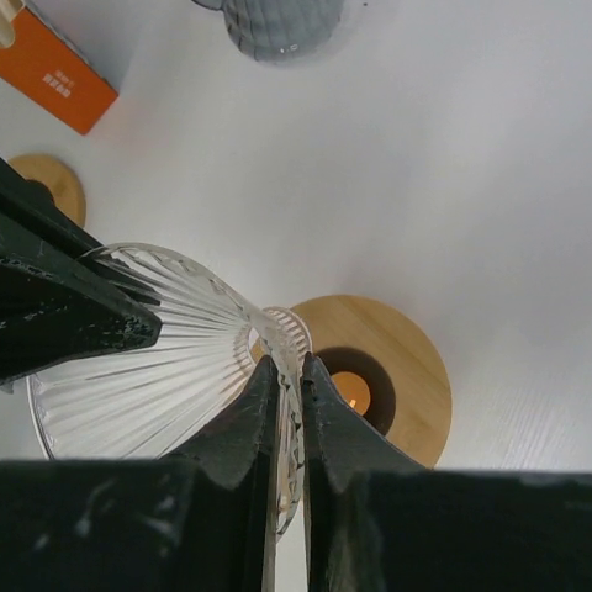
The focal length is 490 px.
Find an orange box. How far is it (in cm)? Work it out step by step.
Location: (42, 64)
Edges: (29, 96), (74, 48)
Size in the image = √((74 − 29)² + (96 − 48)²) = 66 px
True size ≈ 5.7 cm
Distance = focal length × true size / size in the image = 490 × 5.7 / 66 = 42.3 cm
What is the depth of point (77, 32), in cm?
49.4
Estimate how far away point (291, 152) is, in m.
0.433
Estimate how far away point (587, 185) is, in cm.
37.6
